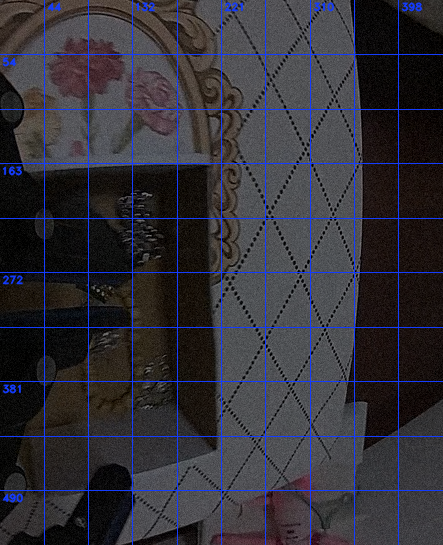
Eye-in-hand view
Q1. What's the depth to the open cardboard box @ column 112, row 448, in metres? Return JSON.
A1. {"value_m": 0.220}

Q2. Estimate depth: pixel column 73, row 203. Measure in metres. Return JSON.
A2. {"value_m": 0.170}

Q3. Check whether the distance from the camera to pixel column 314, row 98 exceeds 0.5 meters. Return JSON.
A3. {"value": false}

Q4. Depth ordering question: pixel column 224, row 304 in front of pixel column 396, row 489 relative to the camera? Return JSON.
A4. {"value": true}

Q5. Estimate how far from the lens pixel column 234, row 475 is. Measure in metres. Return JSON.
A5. {"value_m": 0.326}

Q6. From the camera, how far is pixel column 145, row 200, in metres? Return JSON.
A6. {"value_m": 0.238}

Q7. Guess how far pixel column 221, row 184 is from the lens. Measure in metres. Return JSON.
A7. {"value_m": 0.266}

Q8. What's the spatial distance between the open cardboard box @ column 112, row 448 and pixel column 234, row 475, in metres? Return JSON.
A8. {"value_m": 0.158}

